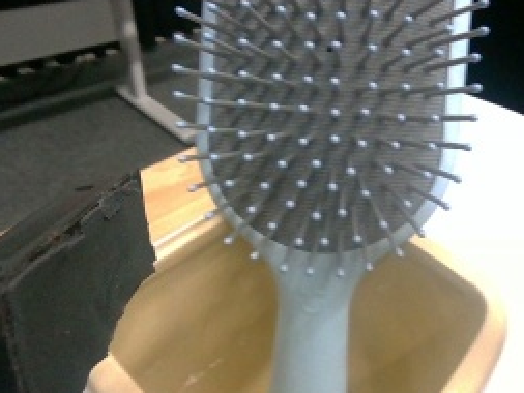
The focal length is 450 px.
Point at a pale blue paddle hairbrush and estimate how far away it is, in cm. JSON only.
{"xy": [330, 98], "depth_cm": 9.6}
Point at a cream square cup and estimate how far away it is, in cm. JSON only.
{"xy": [438, 338], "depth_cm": 13.6}
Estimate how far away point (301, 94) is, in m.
0.101
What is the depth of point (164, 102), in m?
1.755
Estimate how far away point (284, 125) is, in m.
0.097
